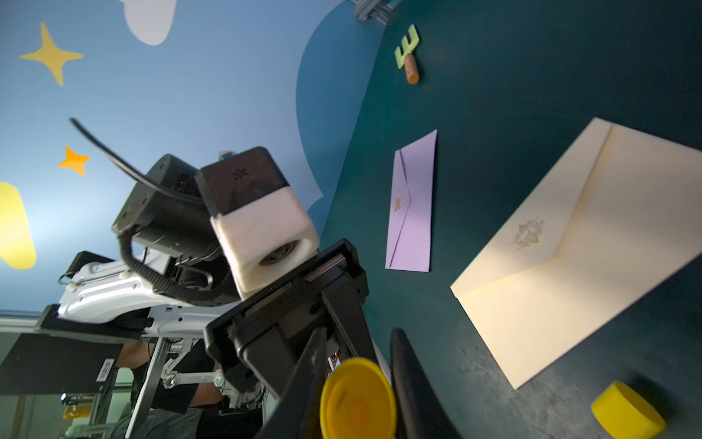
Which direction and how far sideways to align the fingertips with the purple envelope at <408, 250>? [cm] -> Right by 8.8 centimeters
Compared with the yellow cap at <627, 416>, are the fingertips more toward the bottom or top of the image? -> Top
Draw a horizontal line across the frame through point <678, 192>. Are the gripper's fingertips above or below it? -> Below
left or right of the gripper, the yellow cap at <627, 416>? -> Right
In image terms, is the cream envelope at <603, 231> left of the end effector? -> No
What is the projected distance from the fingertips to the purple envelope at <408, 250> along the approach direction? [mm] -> 273 millimeters
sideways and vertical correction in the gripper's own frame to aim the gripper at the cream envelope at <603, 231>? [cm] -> Right by 20.4 centimeters / down by 2.2 centimeters
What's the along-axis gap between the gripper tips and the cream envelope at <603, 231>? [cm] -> 11.3 centimeters
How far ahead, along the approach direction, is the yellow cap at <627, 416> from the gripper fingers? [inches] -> 0.9 inches
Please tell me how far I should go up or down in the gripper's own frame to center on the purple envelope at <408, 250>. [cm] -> Down by 15.8 centimeters
